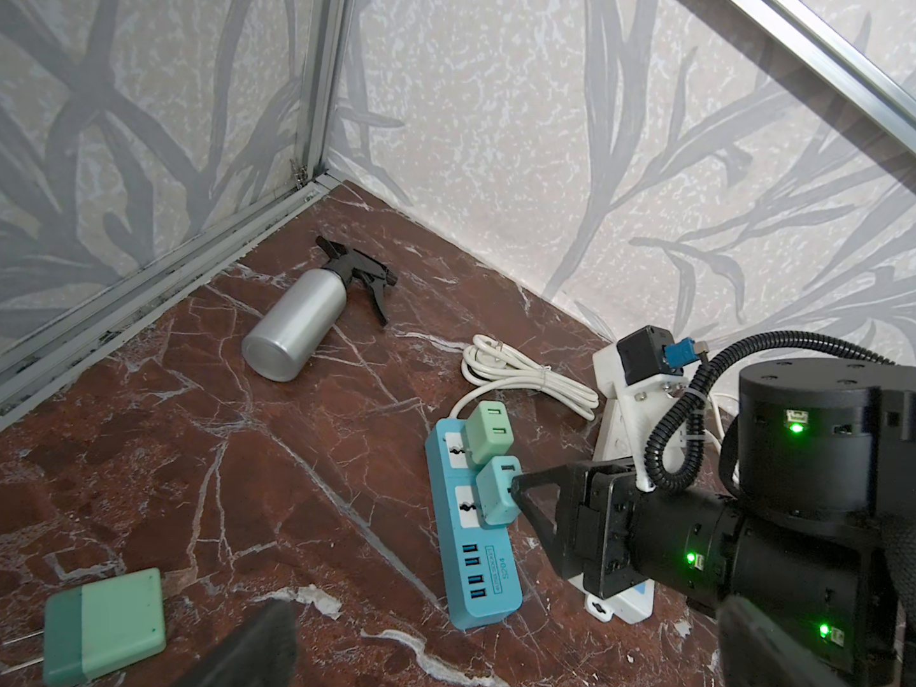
Suppose the loose green plug @ [103, 629] and the teal plug @ [497, 492] swapped spots. In the image, which side of the loose green plug @ [103, 629] would the teal plug @ [497, 492] then be on: left or right? Return JSON.
Answer: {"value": "left"}
If this image were shown on a transparent display and viewed from its back, is the teal plug @ [497, 492] to the right or left of the loose green plug @ [103, 629]? Return JSON.
Answer: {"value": "left"}
Assuming identical actual sizes, which would cover more pixels: the loose green plug @ [103, 629] or the teal plug @ [497, 492]? Return JSON.
Answer: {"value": "the loose green plug"}
